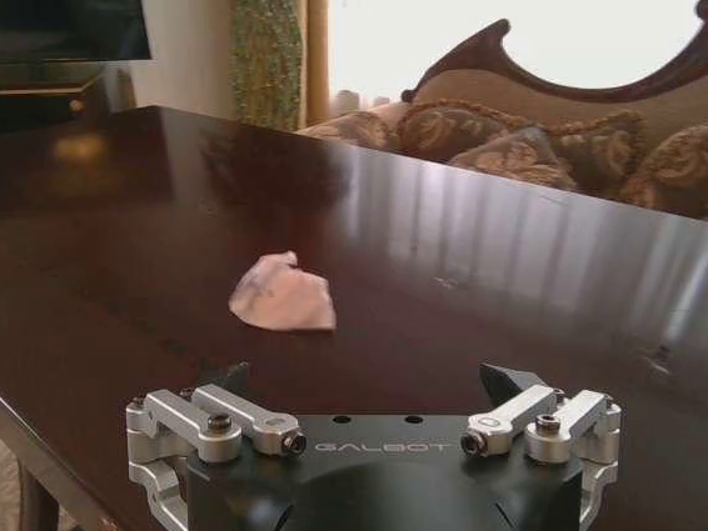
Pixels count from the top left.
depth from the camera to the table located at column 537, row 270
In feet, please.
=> 1.1 feet.
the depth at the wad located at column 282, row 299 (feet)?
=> 0.9 feet.
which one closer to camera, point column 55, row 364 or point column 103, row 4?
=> Point column 55, row 364.
